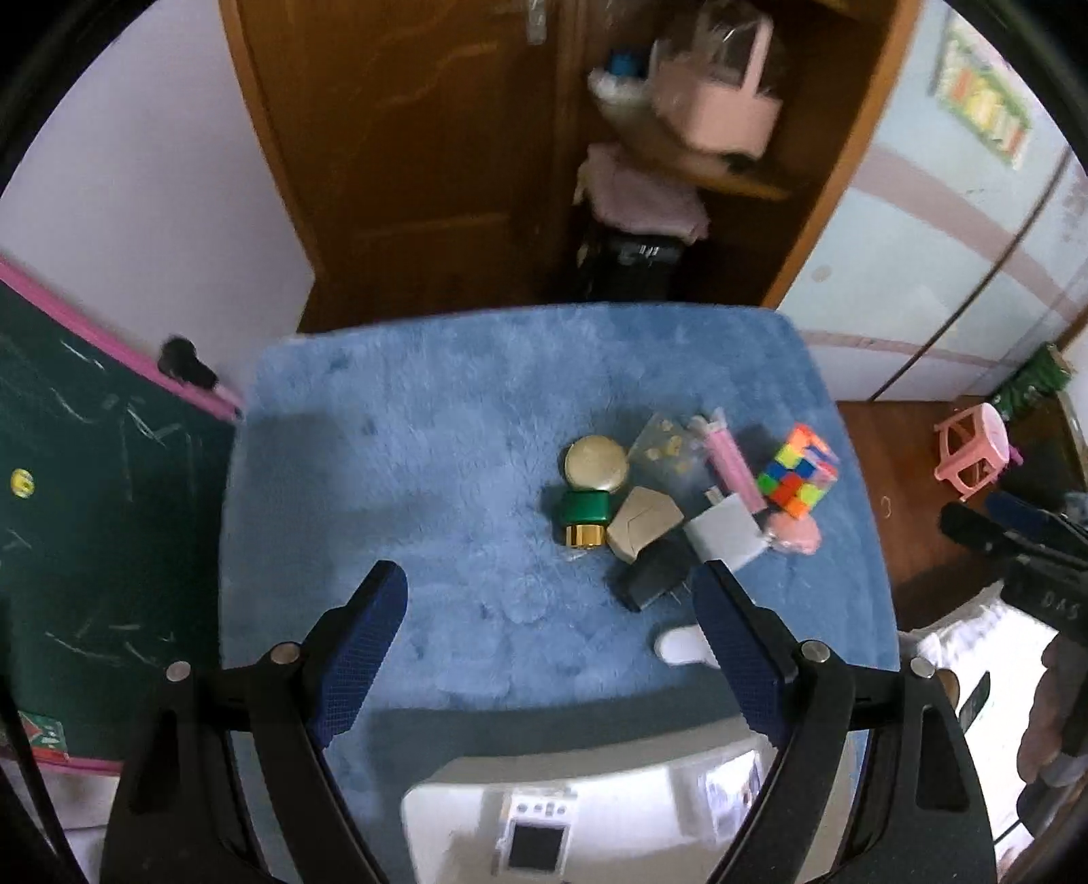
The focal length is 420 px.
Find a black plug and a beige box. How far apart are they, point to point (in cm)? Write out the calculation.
Black plug: pixel (655, 572), depth ≈ 30.5 cm
Beige box: pixel (643, 524), depth ≈ 31.9 cm
Offset in the image plane ≈ 3.6 cm
Depth offset = 31.9 - 30.5 = 1.4 cm
Straight-line distance = √(offset in the image plane² + depth offset²) = √(3.6² + 1.4²) = 3.9 cm
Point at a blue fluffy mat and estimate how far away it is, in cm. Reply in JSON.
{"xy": [436, 436], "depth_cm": 36.9}
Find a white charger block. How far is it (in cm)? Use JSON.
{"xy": [726, 532], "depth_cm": 31.3}
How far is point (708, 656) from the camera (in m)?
0.282
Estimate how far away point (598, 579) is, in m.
0.324
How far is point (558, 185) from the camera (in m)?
1.078
